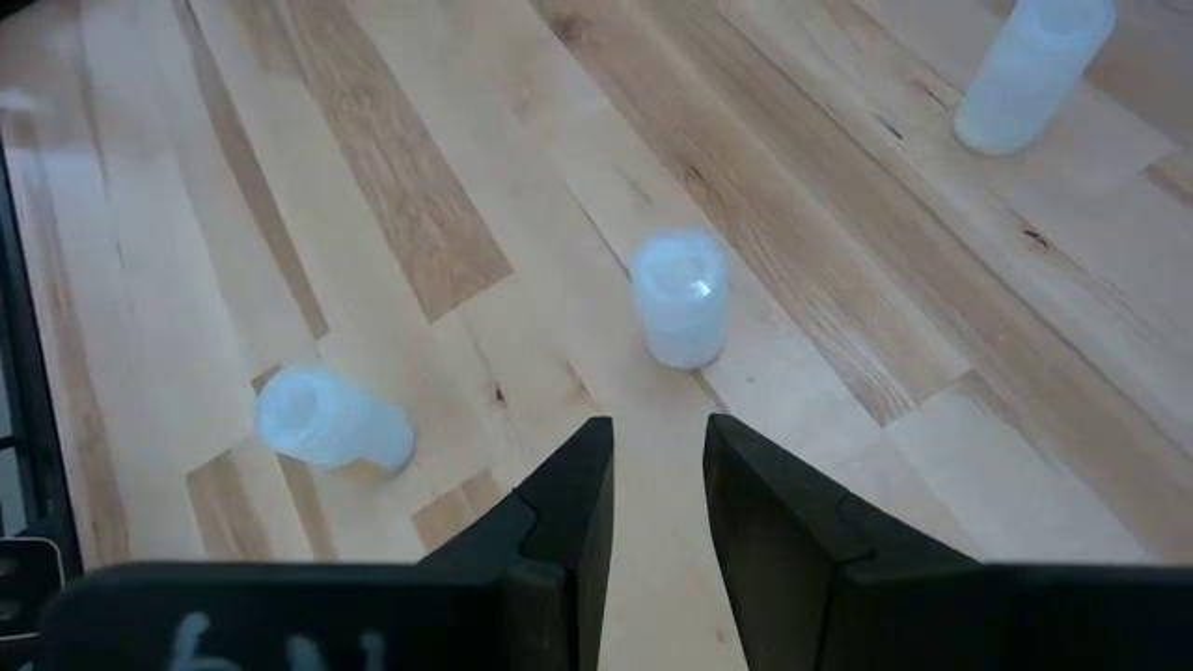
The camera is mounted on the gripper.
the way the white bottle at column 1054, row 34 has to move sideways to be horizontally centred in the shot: left.
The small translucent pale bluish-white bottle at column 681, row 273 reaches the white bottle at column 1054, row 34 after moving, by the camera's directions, 13 centimetres right, 9 centimetres up and 1 centimetre forward.
